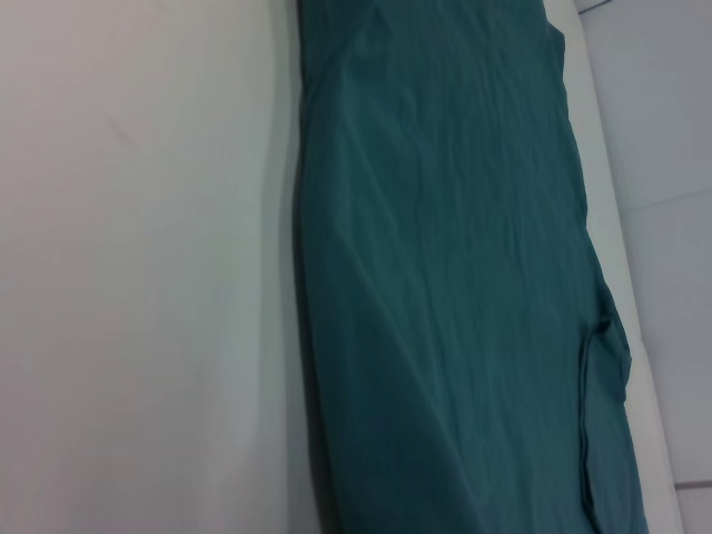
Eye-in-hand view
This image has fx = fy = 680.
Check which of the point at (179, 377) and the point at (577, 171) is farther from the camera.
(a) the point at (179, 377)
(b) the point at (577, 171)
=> (b)
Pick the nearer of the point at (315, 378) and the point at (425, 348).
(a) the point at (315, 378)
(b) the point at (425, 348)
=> (a)
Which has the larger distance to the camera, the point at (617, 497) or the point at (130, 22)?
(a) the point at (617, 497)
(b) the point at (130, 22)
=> (a)
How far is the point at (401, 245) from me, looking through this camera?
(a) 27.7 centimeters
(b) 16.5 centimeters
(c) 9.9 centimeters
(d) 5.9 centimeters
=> (a)
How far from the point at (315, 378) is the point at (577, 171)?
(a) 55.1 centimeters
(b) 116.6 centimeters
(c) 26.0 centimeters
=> (a)
